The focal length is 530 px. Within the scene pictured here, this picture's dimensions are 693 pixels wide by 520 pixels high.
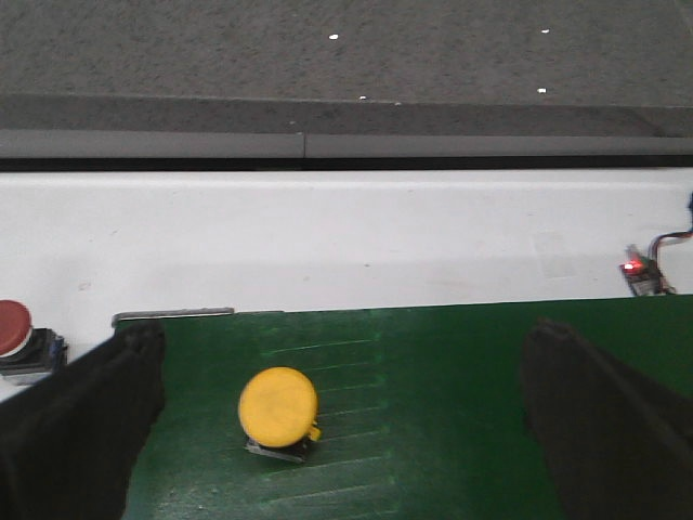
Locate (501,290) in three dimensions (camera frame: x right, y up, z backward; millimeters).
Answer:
(133, -47, -460)

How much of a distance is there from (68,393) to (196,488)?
264 millimetres

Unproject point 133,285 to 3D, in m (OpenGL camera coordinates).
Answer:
(-0.175, -0.040, -0.436)

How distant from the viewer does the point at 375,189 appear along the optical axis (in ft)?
1.678

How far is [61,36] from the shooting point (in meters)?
0.448

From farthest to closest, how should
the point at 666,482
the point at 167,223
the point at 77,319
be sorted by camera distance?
the point at 167,223 → the point at 77,319 → the point at 666,482

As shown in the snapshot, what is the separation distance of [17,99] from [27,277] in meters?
0.141

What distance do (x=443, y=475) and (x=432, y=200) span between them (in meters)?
0.261

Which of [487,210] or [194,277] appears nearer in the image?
[194,277]

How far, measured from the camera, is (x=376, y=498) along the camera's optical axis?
0.307 meters

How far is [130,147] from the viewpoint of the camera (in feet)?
1.581

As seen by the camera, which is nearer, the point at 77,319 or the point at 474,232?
the point at 77,319

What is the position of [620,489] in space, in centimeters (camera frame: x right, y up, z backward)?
(3.8, -3.5, -7.4)

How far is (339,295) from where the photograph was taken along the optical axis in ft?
1.458

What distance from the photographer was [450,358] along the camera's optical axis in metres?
0.354

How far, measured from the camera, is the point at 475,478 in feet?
1.041

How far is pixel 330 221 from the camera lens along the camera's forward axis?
1.592 ft

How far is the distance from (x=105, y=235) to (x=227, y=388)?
0.681ft

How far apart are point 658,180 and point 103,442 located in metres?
0.589

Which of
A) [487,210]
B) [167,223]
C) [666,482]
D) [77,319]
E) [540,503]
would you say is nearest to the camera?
[666,482]

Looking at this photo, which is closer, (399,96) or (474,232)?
(399,96)

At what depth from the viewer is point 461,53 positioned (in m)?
0.479

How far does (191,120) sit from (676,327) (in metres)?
0.400
